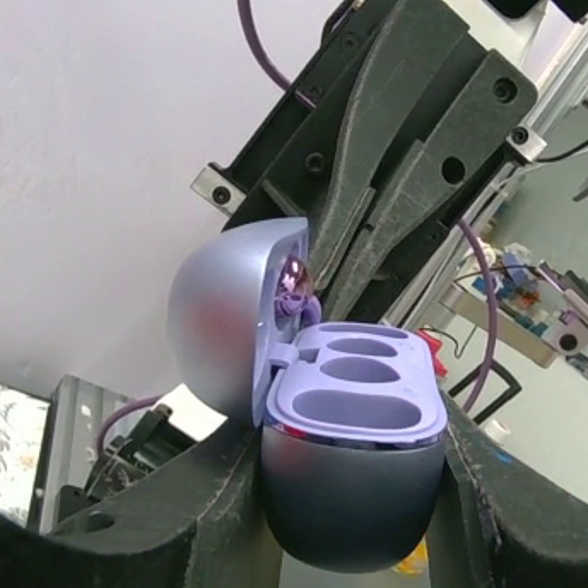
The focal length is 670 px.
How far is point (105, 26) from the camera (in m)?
0.61
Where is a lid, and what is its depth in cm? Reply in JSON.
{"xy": [243, 298], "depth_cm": 9.4}
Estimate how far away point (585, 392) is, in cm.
266.6
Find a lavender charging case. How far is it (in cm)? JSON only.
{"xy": [342, 397], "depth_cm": 9.9}
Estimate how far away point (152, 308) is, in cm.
75.0
